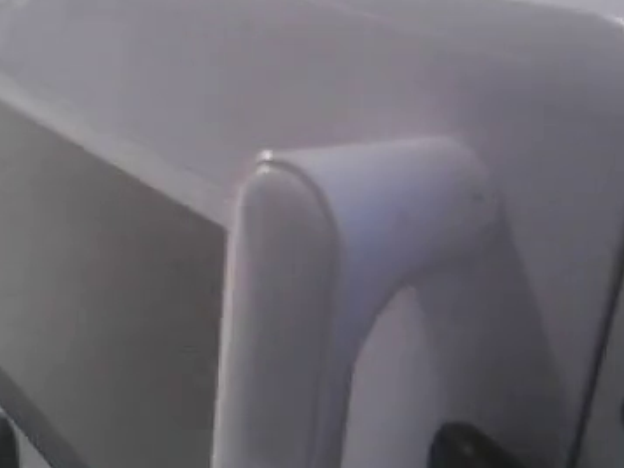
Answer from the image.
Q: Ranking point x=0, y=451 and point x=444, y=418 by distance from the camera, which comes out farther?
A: point x=444, y=418
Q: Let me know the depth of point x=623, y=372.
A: 11.0 centimetres
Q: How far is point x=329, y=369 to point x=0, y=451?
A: 4.2 centimetres
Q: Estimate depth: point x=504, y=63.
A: 11.5 centimetres
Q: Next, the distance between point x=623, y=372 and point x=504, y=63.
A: 4.1 centimetres
